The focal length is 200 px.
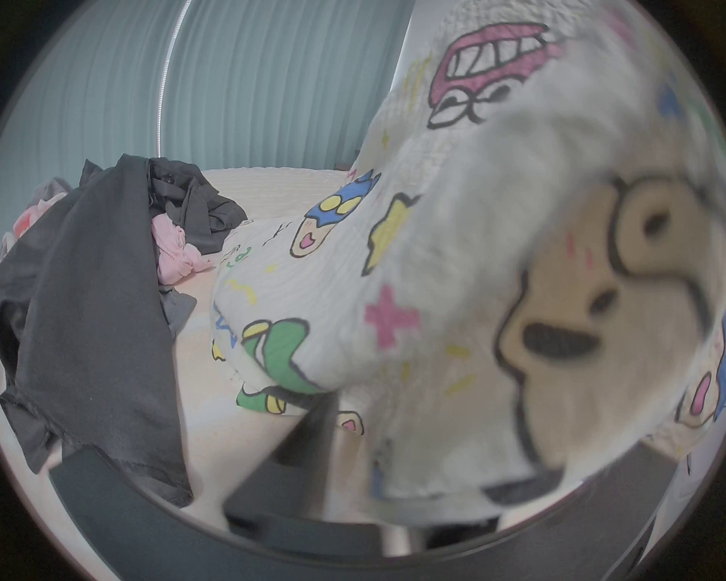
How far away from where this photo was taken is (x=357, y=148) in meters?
1.523

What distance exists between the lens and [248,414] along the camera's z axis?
0.332 ft

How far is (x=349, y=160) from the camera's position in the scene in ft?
5.139
